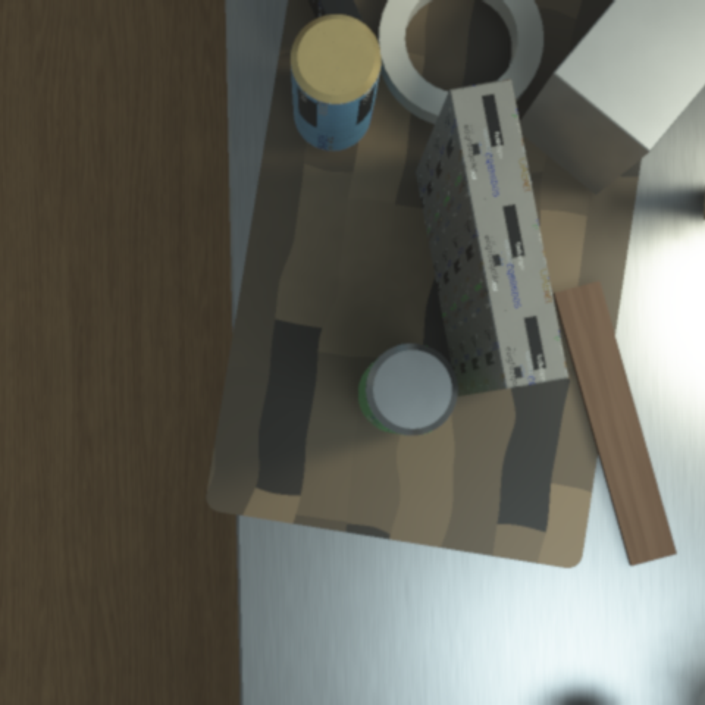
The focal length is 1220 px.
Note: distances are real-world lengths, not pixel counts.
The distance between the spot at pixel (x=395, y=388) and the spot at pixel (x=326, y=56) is 197 millimetres.
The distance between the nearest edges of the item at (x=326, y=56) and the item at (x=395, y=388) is 145 millimetres.
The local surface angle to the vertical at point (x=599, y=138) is 0°.
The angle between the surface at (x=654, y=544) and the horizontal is 0°.
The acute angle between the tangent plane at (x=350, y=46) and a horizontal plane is 0°.
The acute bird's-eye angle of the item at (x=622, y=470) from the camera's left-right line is 75°.
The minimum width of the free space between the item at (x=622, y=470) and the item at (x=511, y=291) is 44 millimetres.
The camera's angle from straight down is 4°.
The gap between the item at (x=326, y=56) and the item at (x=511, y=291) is 43 millimetres.
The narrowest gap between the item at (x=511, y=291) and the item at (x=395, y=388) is 14 millimetres.
